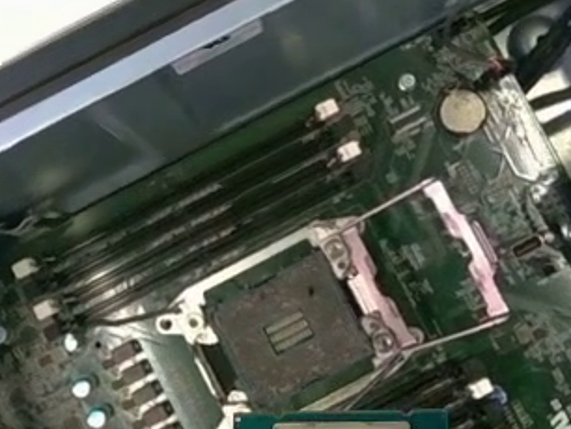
I want to know how far the cpu cover @ (454, 256) is from the camera. Give it in metres. A rough figure will do. Answer in JSON. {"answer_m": 0.33}
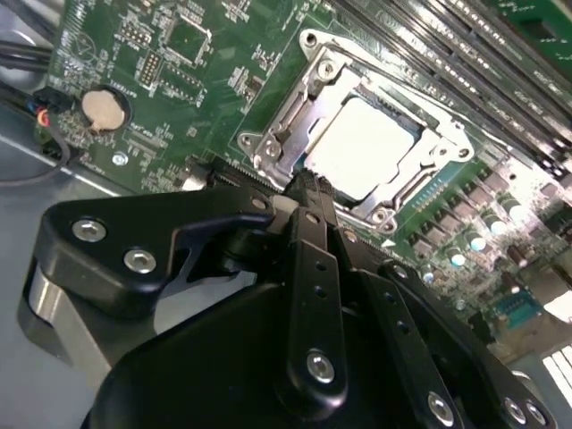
I want to know how far the cpu cover @ (278, 134) is from the camera. Give it in metres. A rough figure will do. Answer in JSON. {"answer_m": 0.17}
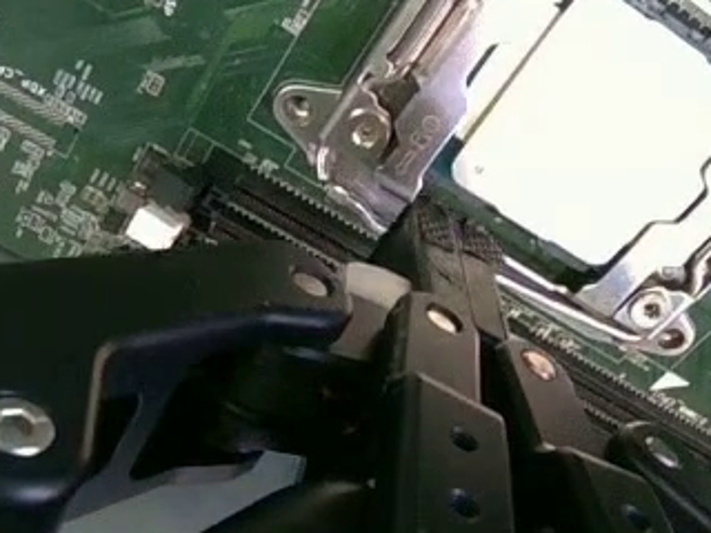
I want to know how far the point at (669, 374) is from the camera. Give it in metres. A rough figure will do. Answer in JSON. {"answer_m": 0.19}
